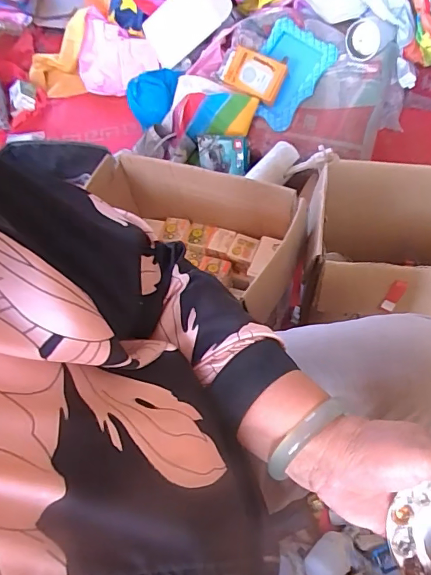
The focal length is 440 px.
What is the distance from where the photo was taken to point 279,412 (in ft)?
0.95

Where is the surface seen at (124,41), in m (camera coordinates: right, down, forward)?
(-0.268, -0.762, 1.485)

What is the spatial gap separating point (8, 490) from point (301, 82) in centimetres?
107.5

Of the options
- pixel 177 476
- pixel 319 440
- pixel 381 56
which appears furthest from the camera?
pixel 381 56

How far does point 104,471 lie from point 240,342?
136 millimetres

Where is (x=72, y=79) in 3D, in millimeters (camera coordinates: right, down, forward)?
(-460, -688, 1598)

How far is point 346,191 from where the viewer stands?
2.546 feet

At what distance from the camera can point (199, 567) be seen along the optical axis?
215mm

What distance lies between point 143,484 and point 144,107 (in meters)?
1.13

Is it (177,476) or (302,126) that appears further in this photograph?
(302,126)

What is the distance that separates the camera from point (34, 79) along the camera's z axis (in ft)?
5.52

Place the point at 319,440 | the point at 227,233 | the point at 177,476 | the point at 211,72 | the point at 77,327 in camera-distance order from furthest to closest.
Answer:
the point at 211,72 → the point at 227,233 → the point at 319,440 → the point at 177,476 → the point at 77,327

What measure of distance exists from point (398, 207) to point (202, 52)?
2.366ft

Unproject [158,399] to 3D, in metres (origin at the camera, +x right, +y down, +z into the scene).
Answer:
(-0.031, 0.068, 0.263)

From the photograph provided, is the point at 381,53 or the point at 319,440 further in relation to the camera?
the point at 381,53

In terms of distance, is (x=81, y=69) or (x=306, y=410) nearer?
(x=306, y=410)

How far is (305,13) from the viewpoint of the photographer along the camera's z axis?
1.11 m

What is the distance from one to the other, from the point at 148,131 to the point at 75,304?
1064 millimetres

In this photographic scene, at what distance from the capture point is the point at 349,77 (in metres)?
1.02

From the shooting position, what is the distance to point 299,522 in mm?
704

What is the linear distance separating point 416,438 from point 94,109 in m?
1.51

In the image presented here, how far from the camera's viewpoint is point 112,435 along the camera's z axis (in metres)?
0.23

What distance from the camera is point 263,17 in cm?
113.8
